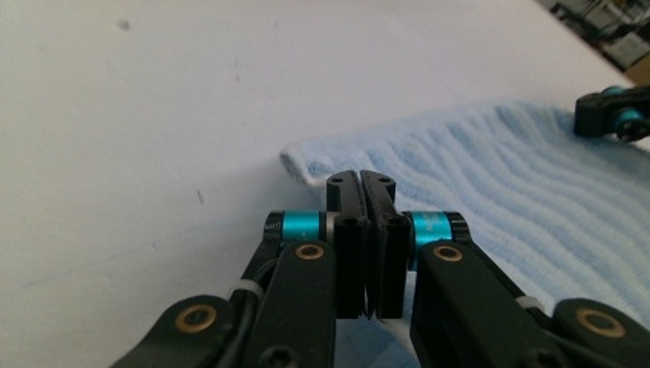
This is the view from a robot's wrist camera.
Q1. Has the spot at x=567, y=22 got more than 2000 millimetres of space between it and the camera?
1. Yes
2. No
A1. 1

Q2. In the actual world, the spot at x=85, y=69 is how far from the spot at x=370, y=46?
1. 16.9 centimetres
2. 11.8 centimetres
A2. 1

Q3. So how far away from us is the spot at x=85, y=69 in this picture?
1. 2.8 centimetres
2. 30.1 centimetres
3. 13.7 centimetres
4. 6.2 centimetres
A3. 3

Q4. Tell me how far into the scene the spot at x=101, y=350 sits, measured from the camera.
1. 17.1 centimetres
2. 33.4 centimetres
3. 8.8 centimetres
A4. 3

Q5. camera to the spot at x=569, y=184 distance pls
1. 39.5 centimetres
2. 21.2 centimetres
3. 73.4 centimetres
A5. 2

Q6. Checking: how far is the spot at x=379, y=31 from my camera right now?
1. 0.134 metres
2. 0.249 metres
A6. 2

